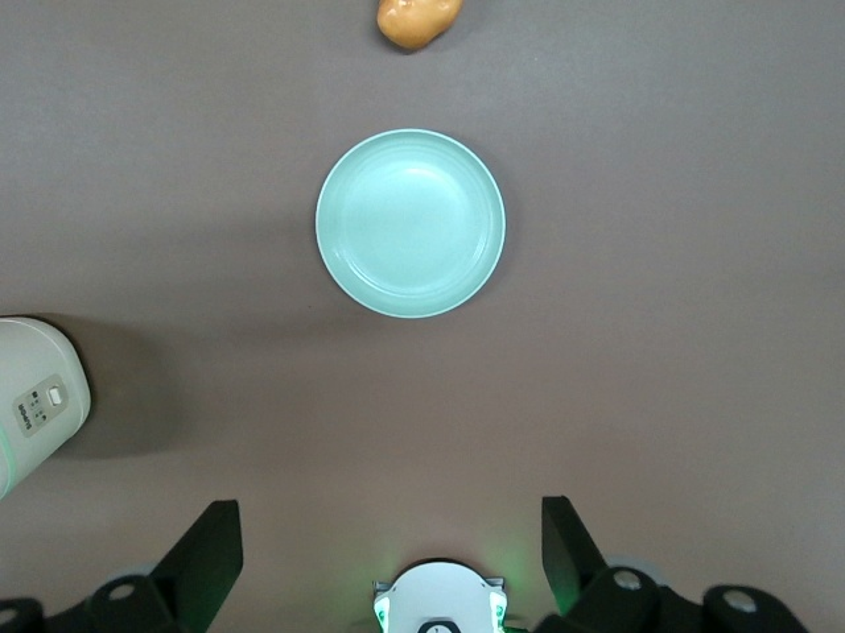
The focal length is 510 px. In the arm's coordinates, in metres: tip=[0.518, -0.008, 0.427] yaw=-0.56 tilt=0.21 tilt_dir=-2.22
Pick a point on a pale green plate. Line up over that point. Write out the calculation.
Pale green plate: pixel (411, 222)
Where the gripper would land: (427, 238)
Gap right in the image ≈ -0.017 m
Gap up in the image ≈ 0.018 m
Image right, in the arm's axes = (cos(yaw), sin(yaw)) = (cos(-0.56), sin(-0.56)) = (0.847, -0.531)
Image up, in the arm's axes = (-sin(yaw), cos(yaw)) = (0.531, 0.847)
Move = gap right * image right + gap up * image up = -0.017 * (0.847, -0.531) + 0.018 * (0.531, 0.847) = (-0.005, 0.024) m
Goal = tip + move = (0.518, -0.008) + (-0.005, 0.024) = (0.513, 0.016) m
Length of the move = sqrt((-0.005)^2 + 0.024^2) = 0.025 m
Already lined up (within 0.02 m)? 0.025 >= 0.02, so no
